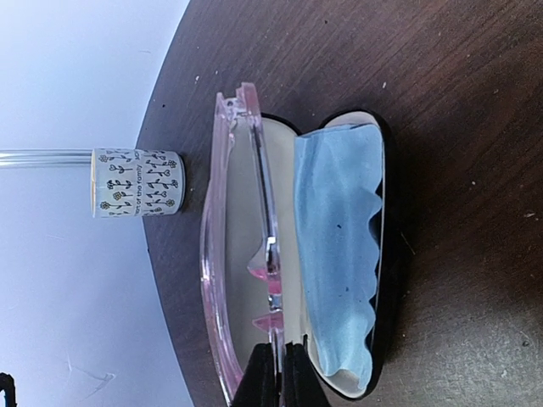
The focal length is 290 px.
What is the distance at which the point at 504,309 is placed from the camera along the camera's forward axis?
0.094 m

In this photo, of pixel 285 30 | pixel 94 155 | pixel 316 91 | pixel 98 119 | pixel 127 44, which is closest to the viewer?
pixel 316 91

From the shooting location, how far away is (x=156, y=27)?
0.423 meters

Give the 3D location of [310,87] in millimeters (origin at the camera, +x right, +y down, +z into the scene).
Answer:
(24, -78, 185)

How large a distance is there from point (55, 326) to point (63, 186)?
1.069 feet

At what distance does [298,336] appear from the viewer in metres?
0.167

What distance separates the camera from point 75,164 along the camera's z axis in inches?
23.60

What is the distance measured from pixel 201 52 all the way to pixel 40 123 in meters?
0.456

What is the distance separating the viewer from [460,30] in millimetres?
103

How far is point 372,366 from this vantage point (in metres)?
0.113

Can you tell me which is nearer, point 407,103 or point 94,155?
point 407,103

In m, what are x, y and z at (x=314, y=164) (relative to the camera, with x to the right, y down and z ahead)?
(0.021, -0.020, 0.154)

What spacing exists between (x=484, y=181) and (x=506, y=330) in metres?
0.070

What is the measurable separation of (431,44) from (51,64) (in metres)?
0.596

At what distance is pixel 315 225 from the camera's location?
0.508 ft

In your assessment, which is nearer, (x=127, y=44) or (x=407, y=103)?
(x=407, y=103)

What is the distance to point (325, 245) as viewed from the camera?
15.0cm
